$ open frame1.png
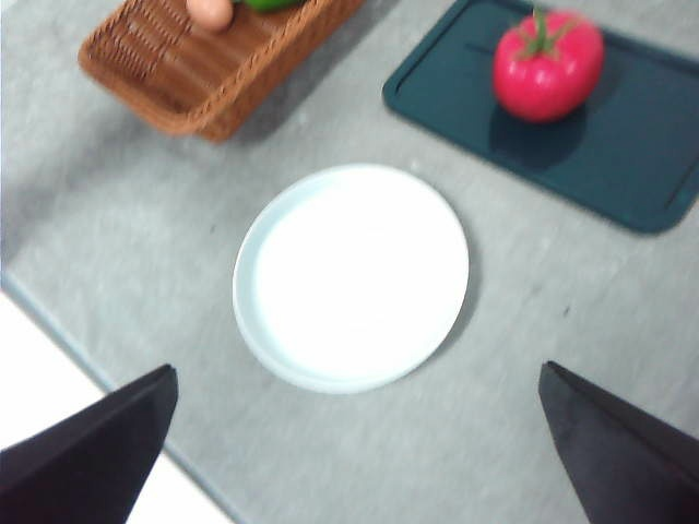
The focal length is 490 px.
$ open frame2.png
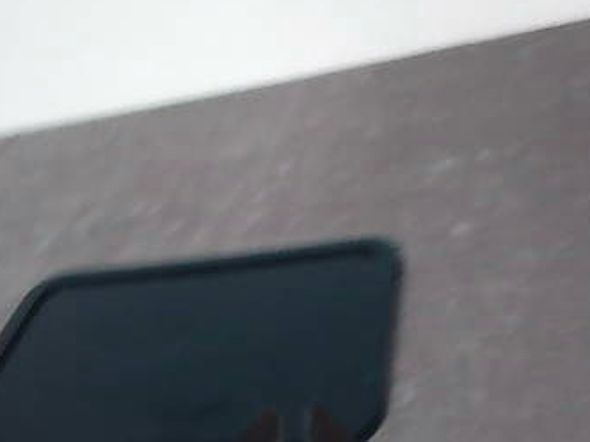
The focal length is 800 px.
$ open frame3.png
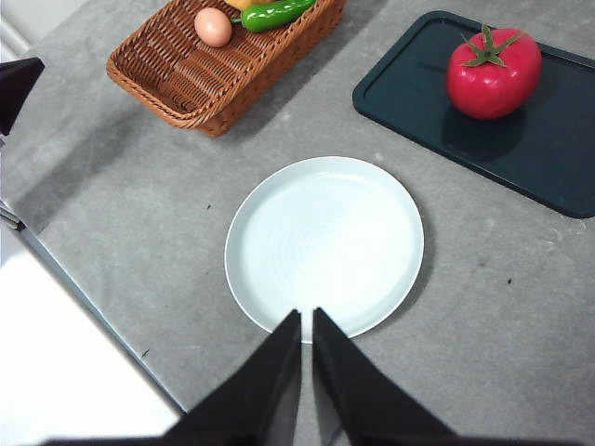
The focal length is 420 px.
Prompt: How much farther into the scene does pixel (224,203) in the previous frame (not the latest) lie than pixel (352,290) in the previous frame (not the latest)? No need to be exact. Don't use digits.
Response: one hundred thirty-four millimetres

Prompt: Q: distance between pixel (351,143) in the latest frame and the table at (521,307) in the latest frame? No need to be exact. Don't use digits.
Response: two hundred twenty-four millimetres

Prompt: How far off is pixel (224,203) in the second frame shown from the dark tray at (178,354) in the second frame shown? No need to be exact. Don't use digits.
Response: one hundred sixty-six millimetres

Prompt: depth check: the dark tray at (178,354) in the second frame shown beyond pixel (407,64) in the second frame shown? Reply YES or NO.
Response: NO

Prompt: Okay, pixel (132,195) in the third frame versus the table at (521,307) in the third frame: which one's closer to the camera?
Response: the table at (521,307) in the third frame

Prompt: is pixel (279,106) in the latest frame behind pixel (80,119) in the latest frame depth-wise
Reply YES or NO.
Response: NO

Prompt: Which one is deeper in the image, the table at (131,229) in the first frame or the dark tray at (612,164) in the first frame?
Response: the table

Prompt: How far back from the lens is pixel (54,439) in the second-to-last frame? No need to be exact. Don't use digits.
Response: four hundred forty-two millimetres

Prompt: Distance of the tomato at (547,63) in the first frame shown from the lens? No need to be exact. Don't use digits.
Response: three hundred fifty-six millimetres

